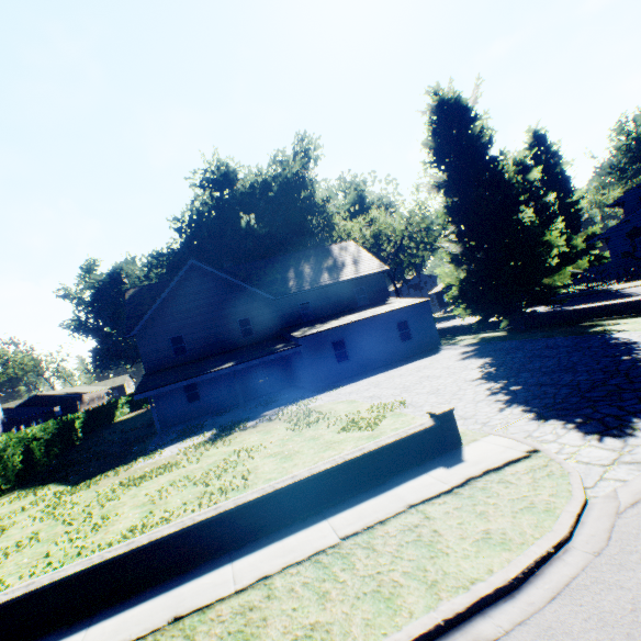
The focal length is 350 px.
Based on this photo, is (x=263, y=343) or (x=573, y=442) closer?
(x=573, y=442)

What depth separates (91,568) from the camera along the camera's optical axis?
568 centimetres

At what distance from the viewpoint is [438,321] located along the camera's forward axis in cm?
5119

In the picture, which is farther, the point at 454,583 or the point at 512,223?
the point at 512,223

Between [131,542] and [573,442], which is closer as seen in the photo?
[131,542]

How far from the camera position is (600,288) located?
32.5 m

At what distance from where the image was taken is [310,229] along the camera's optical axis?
41539 millimetres

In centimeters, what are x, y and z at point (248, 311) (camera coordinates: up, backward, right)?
(71, -2688, -558)

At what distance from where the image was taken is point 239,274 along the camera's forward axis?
1203 inches

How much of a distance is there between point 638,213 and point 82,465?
4702 cm

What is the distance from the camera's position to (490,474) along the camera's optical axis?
21.1 ft

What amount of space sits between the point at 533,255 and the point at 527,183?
20376 mm

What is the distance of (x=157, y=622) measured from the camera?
16.0 ft

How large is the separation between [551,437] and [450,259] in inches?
2489

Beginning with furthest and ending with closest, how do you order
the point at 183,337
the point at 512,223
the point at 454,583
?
the point at 183,337 → the point at 512,223 → the point at 454,583

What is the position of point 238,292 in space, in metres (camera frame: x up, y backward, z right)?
(2.14, -26.81, -6.32)

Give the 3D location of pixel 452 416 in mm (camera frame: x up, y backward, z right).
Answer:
(-2182, -8021, 2984)

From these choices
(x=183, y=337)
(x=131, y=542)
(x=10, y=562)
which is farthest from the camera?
(x=183, y=337)

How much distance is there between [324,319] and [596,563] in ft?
75.9

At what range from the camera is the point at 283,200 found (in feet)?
144

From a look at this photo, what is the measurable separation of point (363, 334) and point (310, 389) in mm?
5224

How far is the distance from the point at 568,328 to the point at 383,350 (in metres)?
10.4

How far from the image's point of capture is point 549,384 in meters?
10.7
